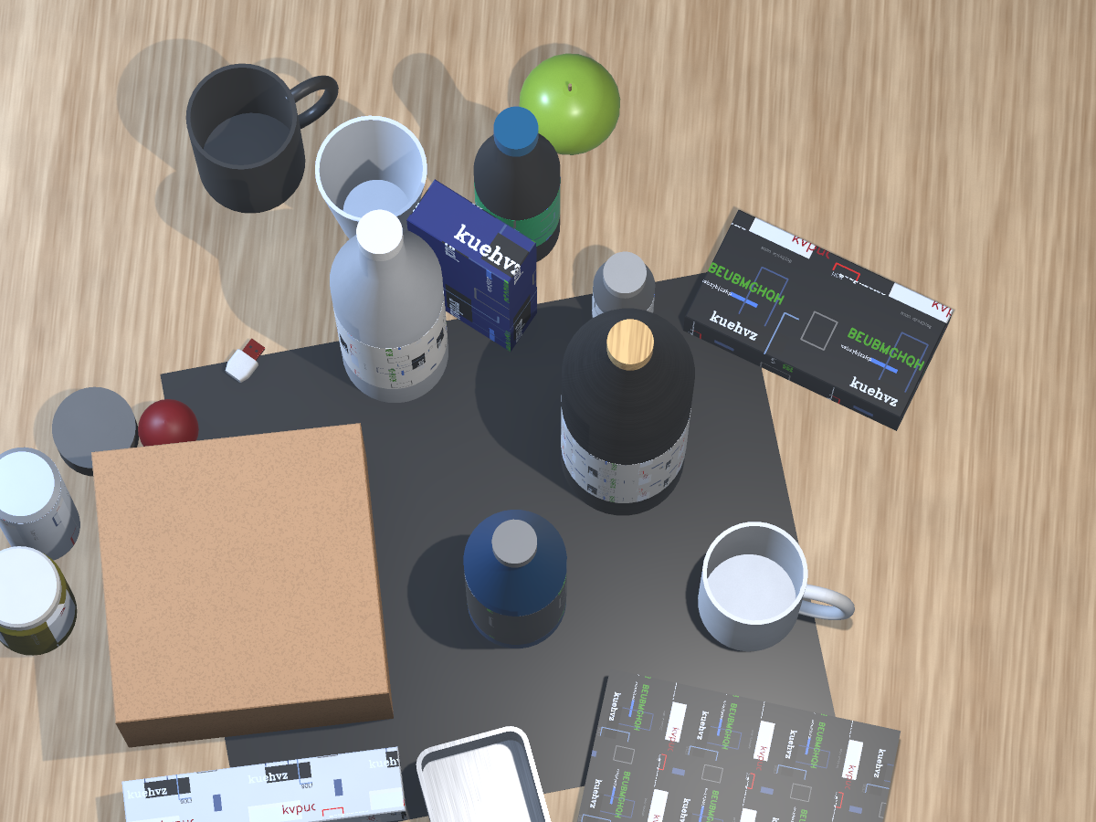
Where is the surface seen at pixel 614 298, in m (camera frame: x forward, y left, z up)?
(3.037, -0.046, 0.078)

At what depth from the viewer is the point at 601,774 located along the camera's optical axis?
302.4 centimetres

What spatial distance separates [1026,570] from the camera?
3.087 metres

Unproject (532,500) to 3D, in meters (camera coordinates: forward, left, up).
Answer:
(3.099, 0.011, -0.063)

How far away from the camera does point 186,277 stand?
3140 mm

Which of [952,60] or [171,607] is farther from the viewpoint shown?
[952,60]

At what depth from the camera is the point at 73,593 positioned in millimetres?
3083

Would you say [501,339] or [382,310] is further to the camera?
[501,339]

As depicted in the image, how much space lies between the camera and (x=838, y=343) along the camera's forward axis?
10.125 ft

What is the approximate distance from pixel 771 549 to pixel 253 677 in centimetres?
37.5

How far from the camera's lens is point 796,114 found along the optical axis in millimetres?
3169

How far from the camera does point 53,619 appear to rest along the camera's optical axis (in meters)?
3.000

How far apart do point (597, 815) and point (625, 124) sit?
50.9 cm

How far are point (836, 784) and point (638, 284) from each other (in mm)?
371

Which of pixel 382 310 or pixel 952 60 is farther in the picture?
pixel 952 60

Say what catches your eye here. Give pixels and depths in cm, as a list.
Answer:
- ball (167, 424): 306.8 cm
- bottle (521, 178): 297.7 cm

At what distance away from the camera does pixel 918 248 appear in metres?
3.144

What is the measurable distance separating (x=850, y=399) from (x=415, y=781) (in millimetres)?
408
